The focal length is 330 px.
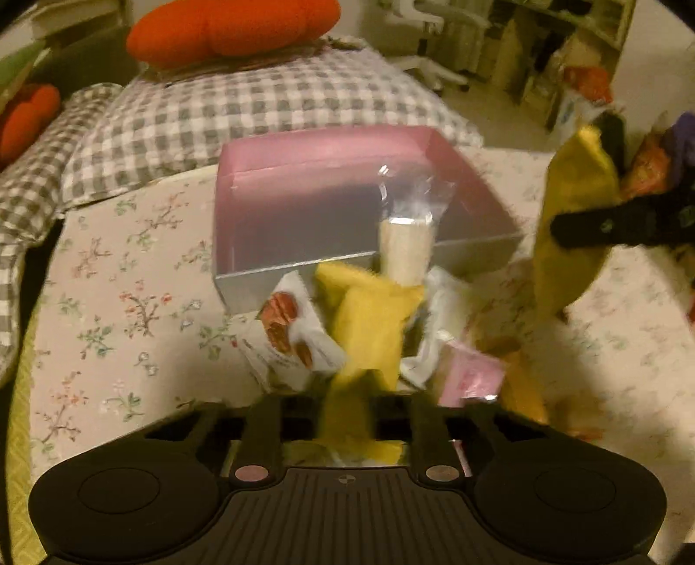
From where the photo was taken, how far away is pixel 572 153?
0.419ft

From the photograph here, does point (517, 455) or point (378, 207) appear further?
point (378, 207)

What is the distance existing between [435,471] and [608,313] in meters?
0.334

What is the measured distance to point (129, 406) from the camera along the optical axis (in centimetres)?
18.4

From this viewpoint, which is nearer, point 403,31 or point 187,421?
point 187,421

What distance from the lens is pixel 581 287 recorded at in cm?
14.1

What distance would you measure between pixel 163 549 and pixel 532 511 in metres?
0.064

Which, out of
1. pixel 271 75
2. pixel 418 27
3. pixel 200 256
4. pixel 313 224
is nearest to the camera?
pixel 200 256

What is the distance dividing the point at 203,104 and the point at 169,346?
29.0 centimetres

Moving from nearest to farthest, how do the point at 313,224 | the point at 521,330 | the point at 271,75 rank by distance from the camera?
1. the point at 521,330
2. the point at 313,224
3. the point at 271,75

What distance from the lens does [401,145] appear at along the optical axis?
0.381m

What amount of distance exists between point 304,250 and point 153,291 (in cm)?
13.9

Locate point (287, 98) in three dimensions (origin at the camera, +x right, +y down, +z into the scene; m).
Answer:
(-0.074, -0.229, 0.355)

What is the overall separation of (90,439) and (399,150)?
439 millimetres

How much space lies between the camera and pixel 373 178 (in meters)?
0.358

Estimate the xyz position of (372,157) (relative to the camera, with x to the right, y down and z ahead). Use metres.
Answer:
(0.031, -0.154, 0.382)

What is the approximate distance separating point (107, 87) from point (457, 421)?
0.787 meters

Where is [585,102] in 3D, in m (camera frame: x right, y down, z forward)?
(1.145, -0.895, 1.081)

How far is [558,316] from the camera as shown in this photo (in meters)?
0.257

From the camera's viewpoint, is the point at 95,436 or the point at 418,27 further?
the point at 418,27

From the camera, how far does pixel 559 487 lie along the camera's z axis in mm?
46

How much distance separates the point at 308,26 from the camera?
375 millimetres

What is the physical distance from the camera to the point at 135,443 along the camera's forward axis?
60 millimetres
